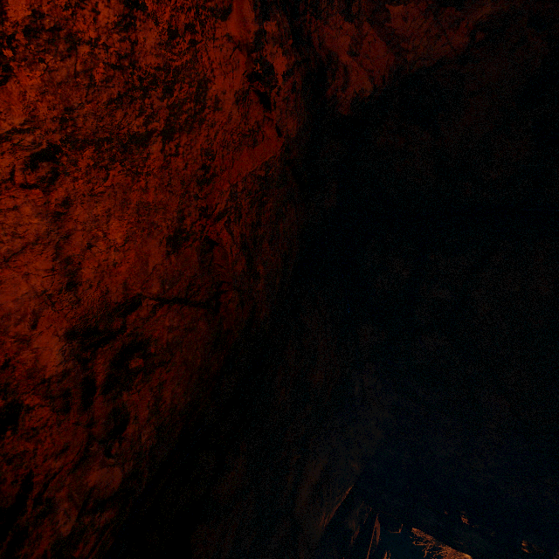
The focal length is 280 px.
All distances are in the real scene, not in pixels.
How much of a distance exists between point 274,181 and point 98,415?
157 cm

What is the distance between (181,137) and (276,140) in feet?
2.34

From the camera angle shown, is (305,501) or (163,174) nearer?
(163,174)

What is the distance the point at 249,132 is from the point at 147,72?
0.62m

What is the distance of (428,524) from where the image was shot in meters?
4.19

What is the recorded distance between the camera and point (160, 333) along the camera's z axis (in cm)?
118

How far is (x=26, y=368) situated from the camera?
0.83 m

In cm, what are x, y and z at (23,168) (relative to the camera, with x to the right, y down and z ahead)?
(-83, -36, 91)

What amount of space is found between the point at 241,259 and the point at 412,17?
2.47 metres

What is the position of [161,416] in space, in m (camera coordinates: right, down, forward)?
(-0.48, 0.55, 1.12)

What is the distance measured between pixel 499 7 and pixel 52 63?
2.91m

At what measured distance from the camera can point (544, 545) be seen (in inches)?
147

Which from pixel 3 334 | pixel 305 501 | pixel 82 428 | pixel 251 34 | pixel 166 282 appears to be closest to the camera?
pixel 3 334

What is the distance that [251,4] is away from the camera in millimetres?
1610

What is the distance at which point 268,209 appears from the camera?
6.19 feet

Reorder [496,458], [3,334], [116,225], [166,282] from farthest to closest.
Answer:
[496,458], [166,282], [116,225], [3,334]

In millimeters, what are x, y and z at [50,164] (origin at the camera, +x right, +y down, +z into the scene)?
(-785, -393, 957)

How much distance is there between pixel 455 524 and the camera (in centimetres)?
408

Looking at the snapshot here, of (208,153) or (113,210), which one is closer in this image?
(113,210)

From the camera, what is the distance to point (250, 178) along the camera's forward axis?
1715 mm

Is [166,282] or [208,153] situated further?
[208,153]

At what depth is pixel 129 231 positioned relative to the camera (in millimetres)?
1126

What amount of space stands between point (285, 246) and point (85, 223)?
132cm
